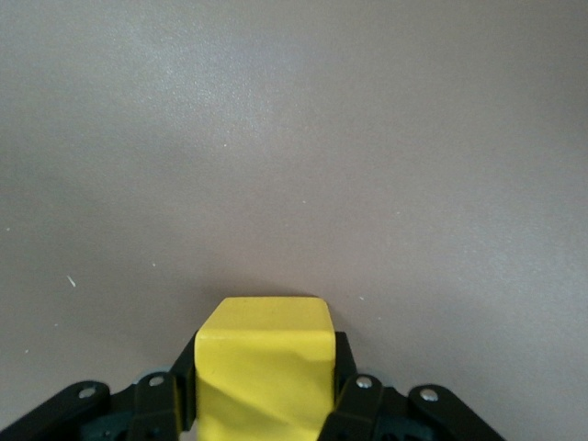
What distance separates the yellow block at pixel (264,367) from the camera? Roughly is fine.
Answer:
12 cm.
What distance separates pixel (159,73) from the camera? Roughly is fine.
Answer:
16 cm.
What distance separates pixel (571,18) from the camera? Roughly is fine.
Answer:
16 cm.
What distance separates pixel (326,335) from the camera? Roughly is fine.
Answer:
12 cm.
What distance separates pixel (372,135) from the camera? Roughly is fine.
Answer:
16 cm.
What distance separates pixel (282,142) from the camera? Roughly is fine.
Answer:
16 cm.
